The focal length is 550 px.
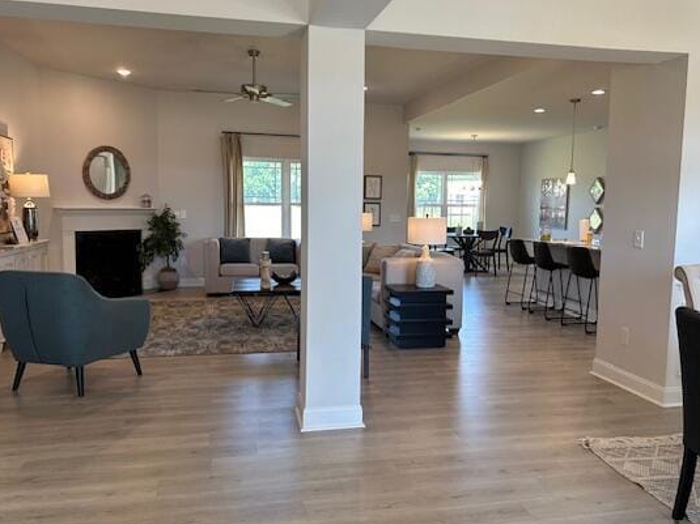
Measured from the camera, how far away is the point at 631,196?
4.01 meters

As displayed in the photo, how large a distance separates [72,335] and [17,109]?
12.4ft

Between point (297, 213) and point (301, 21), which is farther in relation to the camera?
point (297, 213)

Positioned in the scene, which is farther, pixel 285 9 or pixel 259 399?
pixel 259 399

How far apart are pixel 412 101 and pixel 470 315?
379 centimetres

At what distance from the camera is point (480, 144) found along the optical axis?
12.6 meters

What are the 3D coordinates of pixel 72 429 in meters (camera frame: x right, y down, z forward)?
(-1.64, 0.99, 3.33)

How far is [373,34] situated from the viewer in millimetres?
3210

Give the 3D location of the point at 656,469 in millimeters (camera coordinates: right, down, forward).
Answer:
(1602, 1088, 2865)

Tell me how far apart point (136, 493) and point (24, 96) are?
5587 mm

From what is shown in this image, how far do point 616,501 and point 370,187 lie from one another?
23.9 ft

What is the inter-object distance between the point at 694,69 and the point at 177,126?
7052 millimetres

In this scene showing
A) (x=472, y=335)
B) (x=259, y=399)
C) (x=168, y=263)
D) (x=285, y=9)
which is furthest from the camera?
(x=168, y=263)

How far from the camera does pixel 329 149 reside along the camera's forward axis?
3166mm

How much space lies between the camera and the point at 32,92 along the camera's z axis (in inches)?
264

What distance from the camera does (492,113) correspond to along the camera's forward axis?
331 inches

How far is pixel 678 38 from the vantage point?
11.6 feet

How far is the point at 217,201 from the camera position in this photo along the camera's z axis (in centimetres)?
884

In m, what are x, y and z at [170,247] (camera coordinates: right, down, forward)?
(-2.66, -0.21, 8.29)

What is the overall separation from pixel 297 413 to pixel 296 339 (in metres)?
2.00

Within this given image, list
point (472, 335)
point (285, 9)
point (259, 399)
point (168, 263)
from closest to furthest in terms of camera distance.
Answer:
point (285, 9) < point (259, 399) < point (472, 335) < point (168, 263)

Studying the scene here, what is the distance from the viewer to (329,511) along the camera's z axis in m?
2.48

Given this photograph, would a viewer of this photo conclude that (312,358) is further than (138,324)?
No
